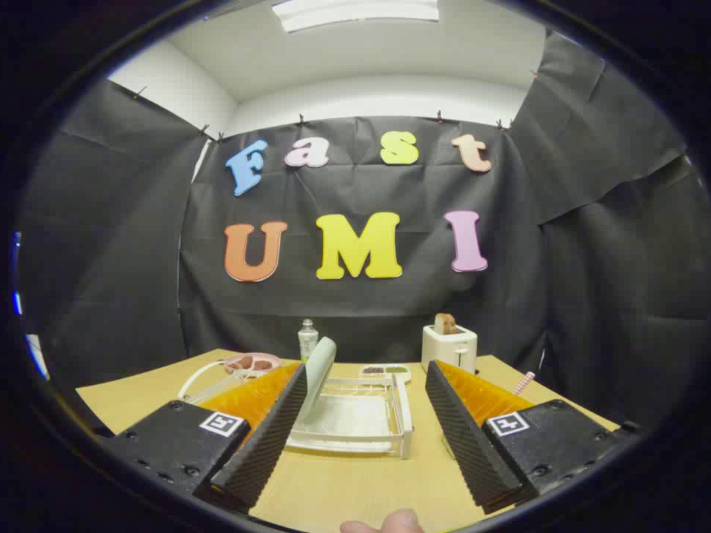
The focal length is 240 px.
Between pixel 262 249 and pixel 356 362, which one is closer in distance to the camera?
pixel 356 362

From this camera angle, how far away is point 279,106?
121.2 cm

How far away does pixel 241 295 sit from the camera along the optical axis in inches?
39.50

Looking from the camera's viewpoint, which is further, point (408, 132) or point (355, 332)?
point (408, 132)

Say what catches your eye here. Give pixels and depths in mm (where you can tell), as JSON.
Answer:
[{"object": "clear dish rack", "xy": [401, 414]}, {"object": "thin pink-striped handle", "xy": [523, 383], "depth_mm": 236}, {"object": "white toaster", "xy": [449, 349], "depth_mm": 567}, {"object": "pink bowl", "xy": [249, 362], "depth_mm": 723}, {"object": "small divided dish", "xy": [386, 369]}, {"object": "small bottle", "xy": [307, 338], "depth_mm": 693}]

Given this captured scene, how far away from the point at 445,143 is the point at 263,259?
112.5 centimetres

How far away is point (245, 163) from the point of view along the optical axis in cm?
109.6

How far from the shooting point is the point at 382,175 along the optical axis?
3.394 feet

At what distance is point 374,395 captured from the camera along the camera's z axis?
51.1 centimetres

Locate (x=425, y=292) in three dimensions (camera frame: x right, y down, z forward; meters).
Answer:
(0.284, 0.122, 0.939)

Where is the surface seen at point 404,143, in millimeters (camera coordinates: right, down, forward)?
(240, -727, 1047)

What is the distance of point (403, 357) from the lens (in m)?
0.902

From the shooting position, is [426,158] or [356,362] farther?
[426,158]

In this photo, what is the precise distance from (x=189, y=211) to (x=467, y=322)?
149.9cm

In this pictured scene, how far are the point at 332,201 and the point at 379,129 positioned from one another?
1.834 ft

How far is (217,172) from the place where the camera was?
1083mm

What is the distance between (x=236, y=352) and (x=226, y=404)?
1.090 m

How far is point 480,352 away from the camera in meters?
0.862
